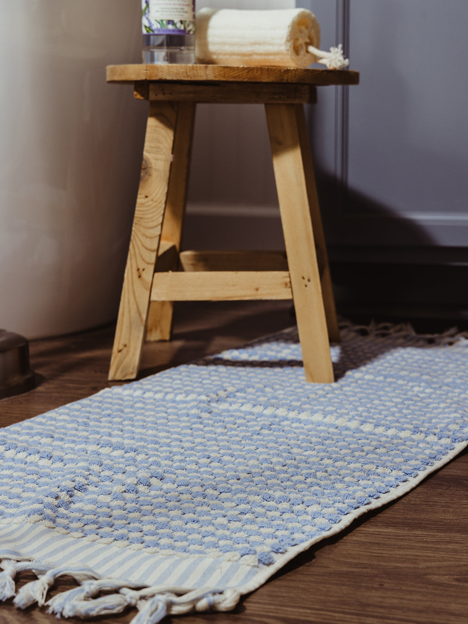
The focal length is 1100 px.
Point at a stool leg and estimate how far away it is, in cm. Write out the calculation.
Pixel: (299, 241)
Edges: (278, 104), (319, 381)
Apparent size = sqrt((319 - 278)^2 + (381 - 104)^2) = 280 px
Actual size: about 34.4 cm
Distance from the camera = focal length * actual size / apparent size = 1100 * 34.4 / 280 = 135.1 cm
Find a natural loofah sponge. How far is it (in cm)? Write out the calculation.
Pixel: (256, 37)
Edges: (196, 36), (319, 38)
Apparent size = sqrt((319 - 196)^2 + (38 - 36)^2) = 123 px
Actual size: about 14.8 cm
Distance from the camera = focal length * actual size / apparent size = 1100 * 14.8 / 123 = 132.4 cm
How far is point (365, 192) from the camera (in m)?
1.683
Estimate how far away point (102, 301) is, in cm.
170.2
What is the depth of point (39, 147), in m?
1.534
